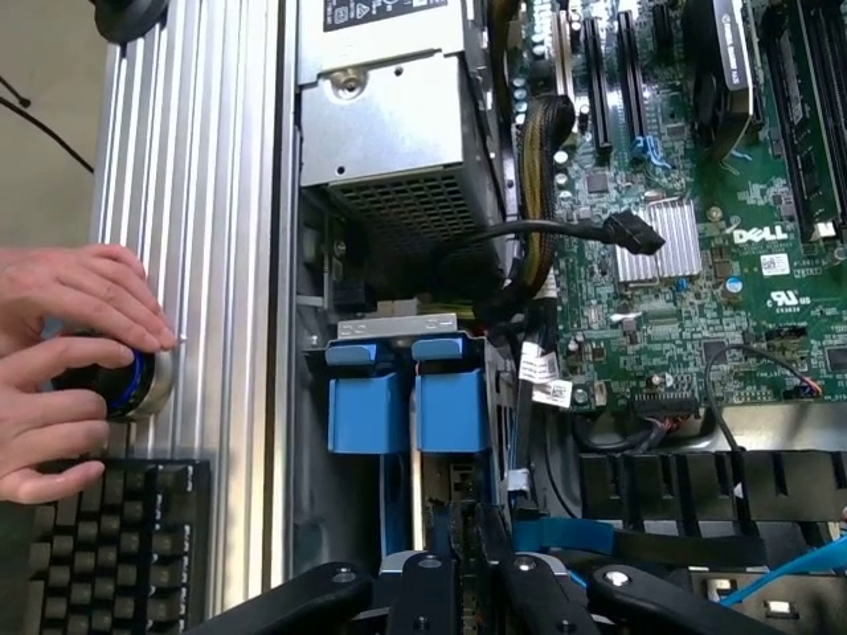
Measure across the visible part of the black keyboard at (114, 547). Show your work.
Physical size ≈ 12.5 cm
Edge pixels: (30, 545), (207, 551)
Size in the image = √((207 - 30)² + (551 - 545)²) = 177 px
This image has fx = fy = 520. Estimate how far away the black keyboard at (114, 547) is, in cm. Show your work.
Depth = focal length · physical size / size in the image = 520 · 12.5 / 177 = 36.7 cm
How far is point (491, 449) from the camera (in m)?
0.179
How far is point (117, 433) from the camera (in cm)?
39.6
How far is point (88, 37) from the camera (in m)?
1.690
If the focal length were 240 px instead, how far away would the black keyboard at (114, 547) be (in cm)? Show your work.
Depth = focal length · physical size / size in the image = 240 · 12.5 / 177 = 16.9 cm
